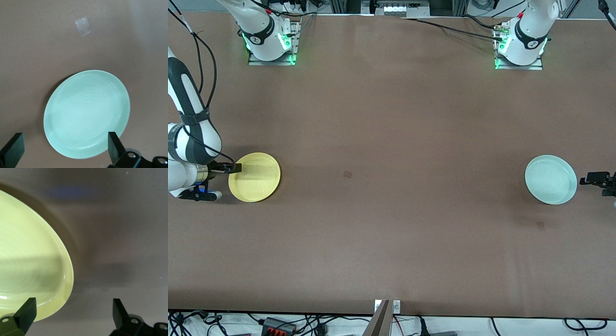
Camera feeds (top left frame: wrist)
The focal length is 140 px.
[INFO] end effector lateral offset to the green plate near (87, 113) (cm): 3.5 right
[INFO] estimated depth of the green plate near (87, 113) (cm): 29.4
